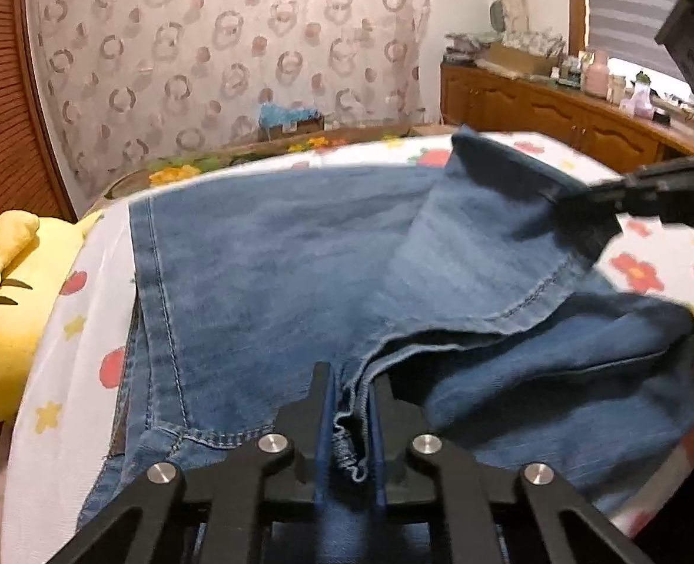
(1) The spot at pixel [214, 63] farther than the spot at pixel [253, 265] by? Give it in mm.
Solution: Roughly 1381 millimetres
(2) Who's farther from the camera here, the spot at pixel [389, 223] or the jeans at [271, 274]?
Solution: The spot at pixel [389, 223]
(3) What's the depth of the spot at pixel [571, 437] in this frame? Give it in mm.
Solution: Roughly 115 millimetres
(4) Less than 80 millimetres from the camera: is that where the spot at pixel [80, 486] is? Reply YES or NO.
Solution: NO
